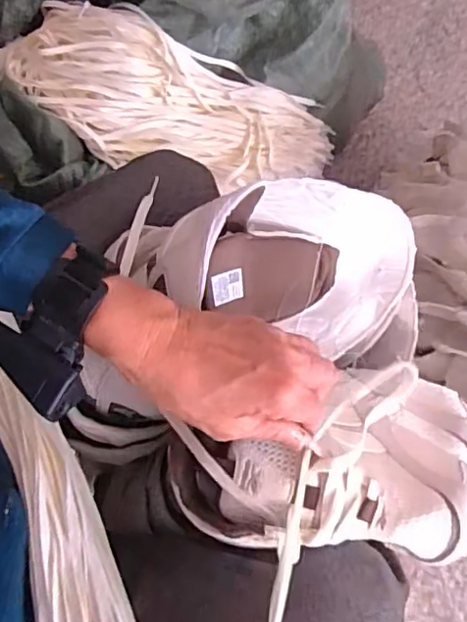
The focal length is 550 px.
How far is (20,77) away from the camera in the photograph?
0.711 metres

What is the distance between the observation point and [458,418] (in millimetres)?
442

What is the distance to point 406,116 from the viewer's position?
1.107m

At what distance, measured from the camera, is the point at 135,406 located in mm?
470

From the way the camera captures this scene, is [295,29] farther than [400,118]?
No

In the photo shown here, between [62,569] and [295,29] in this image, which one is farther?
[295,29]

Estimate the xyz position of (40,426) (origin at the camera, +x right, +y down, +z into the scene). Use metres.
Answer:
(-0.153, 0.089, 0.420)

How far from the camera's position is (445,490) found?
0.390 metres

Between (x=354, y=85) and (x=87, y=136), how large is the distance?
0.429 metres

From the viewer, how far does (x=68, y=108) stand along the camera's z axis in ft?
2.303

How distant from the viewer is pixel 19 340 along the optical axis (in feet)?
1.065

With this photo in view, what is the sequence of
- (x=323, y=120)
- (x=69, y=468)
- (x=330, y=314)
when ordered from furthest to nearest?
(x=323, y=120), (x=330, y=314), (x=69, y=468)

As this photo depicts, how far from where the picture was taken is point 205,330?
0.332 metres

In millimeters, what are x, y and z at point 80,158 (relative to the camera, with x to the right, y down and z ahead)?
(-215, -215, 730)

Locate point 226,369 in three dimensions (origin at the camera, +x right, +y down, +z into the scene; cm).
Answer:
(-0.6, 3.3, 32.0)

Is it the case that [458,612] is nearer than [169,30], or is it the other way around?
[169,30]

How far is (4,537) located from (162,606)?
0.122 metres

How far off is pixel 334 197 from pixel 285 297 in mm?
89

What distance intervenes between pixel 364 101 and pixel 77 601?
0.837 metres

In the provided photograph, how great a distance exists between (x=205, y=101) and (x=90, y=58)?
0.546 feet

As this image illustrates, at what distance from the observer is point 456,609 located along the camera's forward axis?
84.9 cm

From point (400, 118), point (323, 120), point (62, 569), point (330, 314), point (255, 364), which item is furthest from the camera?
point (400, 118)

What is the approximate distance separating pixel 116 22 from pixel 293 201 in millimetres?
461
